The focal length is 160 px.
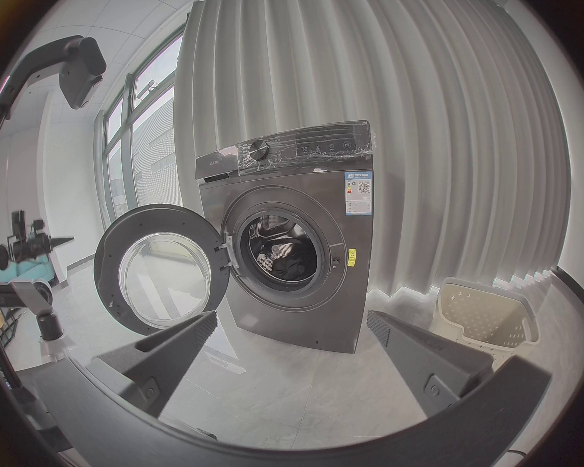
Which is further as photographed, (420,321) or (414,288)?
(414,288)

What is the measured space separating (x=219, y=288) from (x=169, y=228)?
0.275 meters

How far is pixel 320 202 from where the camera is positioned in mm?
414

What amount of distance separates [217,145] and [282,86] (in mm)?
527

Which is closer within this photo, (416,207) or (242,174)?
(242,174)

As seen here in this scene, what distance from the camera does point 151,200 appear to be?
5.219 feet

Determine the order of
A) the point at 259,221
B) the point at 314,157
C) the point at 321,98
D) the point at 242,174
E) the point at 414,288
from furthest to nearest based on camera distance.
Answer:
the point at 414,288, the point at 321,98, the point at 259,221, the point at 242,174, the point at 314,157

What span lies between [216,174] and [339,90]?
2.531 feet

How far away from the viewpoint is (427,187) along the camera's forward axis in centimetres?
66.6

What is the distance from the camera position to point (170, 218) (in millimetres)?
407

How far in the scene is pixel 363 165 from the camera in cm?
35.2

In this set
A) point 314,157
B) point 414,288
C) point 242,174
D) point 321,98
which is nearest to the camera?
point 314,157

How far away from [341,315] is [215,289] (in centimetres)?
45.4

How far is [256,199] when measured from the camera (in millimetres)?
481

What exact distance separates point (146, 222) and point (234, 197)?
0.280 m

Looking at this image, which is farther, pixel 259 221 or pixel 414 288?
pixel 414 288

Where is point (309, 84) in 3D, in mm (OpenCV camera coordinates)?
(92, -797, 661)

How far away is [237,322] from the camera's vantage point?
0.724 m

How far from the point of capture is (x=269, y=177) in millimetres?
436

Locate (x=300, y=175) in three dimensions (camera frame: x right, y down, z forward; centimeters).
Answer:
(2.2, -15.2, 40.6)

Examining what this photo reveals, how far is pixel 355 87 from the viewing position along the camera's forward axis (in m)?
0.564

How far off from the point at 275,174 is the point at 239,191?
13.7cm

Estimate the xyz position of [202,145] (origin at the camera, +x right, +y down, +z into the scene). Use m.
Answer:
(-0.599, -0.586, 0.911)
